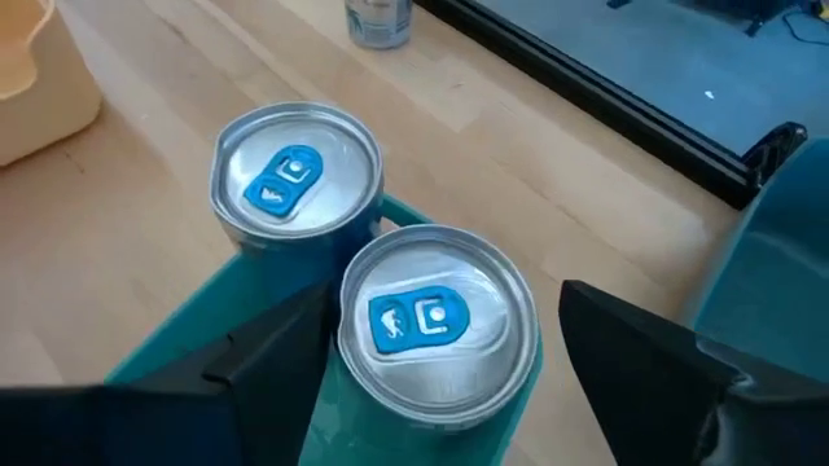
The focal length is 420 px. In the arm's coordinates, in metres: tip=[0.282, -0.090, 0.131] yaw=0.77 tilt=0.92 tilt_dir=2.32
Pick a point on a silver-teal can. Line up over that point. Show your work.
Silver-teal can: pixel (439, 325)
Going straight down, the gripper lands at: (453, 302)
Error right in the picture: about -0.004 m
Error up in the picture: about -0.006 m
Picture right, in the arm's axes = (cos(yaw), sin(yaw)) = (cos(0.77), sin(0.77)) = (0.718, 0.696)
Picture up, in the arm's axes = (-sin(yaw), cos(yaw)) = (-0.696, 0.718)
Move = error right * picture right + error up * picture up = -0.004 * (0.718, 0.696) + (-0.006) * (-0.696, 0.718) = (0.001, -0.007) m
New position = tip + move = (0.282, -0.090) + (0.001, -0.007) = (0.283, -0.097) m
Distance to move = sqrt(0.001^2 + (-0.007)^2) = 0.007 m
Lined up before moving (within 0.02 m)? 0.007 < 0.02, so yes
